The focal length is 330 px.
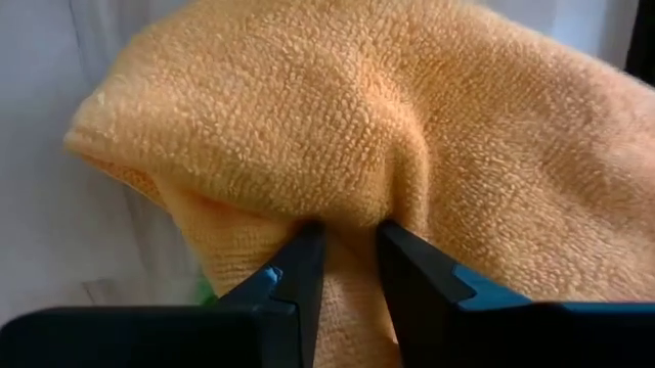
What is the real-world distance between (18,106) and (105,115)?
0.043 m

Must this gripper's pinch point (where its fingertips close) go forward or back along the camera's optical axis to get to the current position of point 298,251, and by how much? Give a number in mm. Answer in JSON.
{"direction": "back", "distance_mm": 30}

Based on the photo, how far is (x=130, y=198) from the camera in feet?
0.367

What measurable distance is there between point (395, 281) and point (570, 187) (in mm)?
65

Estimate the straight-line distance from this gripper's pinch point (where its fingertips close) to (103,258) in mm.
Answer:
87

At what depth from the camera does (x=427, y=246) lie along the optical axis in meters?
0.085

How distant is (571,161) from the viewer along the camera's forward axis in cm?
10.2

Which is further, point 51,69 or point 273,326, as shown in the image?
point 51,69

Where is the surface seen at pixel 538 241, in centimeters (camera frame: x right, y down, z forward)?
(6.5, 1.8, 10.0)

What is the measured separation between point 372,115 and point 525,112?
51 mm

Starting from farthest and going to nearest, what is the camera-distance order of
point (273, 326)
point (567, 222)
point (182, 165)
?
point (567, 222), point (182, 165), point (273, 326)

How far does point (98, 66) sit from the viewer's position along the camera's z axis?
100 mm

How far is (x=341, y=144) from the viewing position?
0.291ft

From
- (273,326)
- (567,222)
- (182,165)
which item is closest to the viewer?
(273,326)

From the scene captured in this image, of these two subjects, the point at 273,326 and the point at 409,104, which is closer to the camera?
the point at 273,326

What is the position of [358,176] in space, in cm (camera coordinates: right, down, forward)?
(0.9, -0.2, 9.0)

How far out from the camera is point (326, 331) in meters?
0.102

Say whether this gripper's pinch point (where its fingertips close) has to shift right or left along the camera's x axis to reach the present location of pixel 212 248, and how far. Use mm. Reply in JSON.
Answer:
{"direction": "left", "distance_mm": 42}

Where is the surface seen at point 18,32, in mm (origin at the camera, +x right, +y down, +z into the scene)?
(-85, -42, 92)

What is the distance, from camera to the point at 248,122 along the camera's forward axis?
8.5 cm

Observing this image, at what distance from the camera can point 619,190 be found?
101mm

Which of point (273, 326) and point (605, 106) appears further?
point (605, 106)

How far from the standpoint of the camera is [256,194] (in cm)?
8.7

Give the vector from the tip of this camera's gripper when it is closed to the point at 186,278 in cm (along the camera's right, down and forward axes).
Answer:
(-6.3, 1.7, 1.6)

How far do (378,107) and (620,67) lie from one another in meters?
0.161

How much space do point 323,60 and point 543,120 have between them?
7.0 cm

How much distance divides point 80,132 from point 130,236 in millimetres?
49
